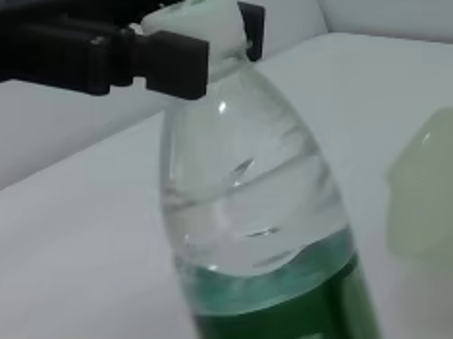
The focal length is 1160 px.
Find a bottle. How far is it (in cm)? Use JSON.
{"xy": [255, 222], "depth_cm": 37.5}
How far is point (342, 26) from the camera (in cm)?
102.3
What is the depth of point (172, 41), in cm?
35.9
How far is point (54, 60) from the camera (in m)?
0.353
